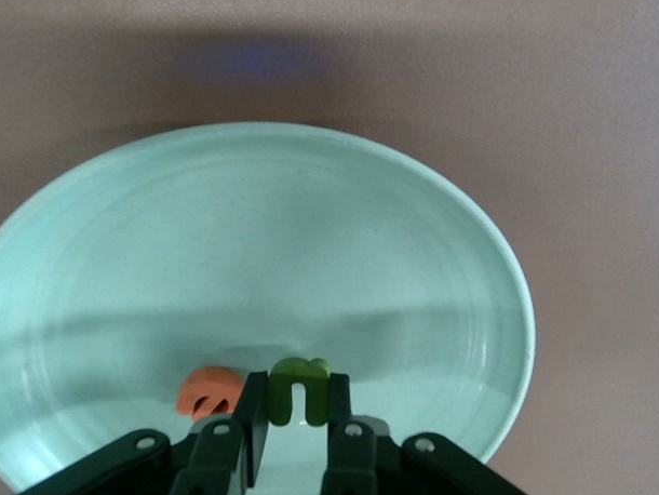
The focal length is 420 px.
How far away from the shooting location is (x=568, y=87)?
0.461 feet

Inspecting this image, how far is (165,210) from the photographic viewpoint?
0.448 ft

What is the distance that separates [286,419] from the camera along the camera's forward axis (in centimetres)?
15.3

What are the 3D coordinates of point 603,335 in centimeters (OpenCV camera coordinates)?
(12.5, 4.0, 19.0)

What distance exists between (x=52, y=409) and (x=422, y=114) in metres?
0.172

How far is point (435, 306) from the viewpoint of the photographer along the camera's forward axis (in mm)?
164

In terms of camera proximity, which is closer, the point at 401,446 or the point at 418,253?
the point at 401,446

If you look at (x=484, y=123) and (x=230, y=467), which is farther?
(x=484, y=123)

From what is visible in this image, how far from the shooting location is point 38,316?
0.458 ft

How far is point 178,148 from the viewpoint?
0.380 ft

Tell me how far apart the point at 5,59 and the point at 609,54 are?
18.7cm

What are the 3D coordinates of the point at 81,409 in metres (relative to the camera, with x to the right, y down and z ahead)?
(-0.098, 0.064, 0.163)

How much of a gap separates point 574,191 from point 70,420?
21.3 centimetres

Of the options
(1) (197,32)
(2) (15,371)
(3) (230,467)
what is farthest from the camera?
(2) (15,371)

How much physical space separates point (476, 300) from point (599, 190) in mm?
63

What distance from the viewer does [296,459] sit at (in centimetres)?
19.4

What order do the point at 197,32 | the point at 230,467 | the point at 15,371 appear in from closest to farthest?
the point at 230,467 → the point at 197,32 → the point at 15,371

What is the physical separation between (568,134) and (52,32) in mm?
168

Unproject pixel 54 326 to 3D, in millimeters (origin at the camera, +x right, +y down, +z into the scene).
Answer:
(-97, 28, 146)

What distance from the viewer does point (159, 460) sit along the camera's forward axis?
0.348ft

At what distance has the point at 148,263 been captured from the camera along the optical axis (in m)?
0.145

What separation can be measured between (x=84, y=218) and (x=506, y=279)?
13.8cm

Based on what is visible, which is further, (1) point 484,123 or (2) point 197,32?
(1) point 484,123
